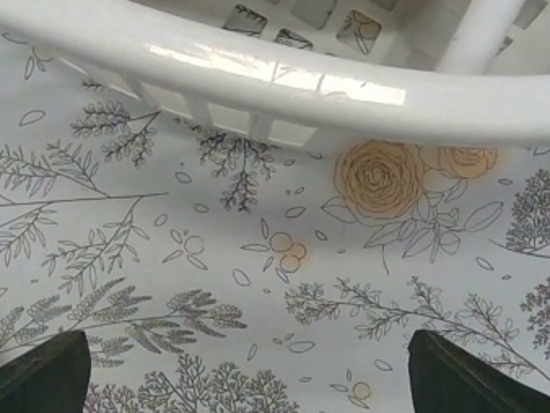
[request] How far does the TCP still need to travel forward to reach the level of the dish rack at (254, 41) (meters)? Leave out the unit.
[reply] 0.021
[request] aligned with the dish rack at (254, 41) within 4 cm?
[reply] No.
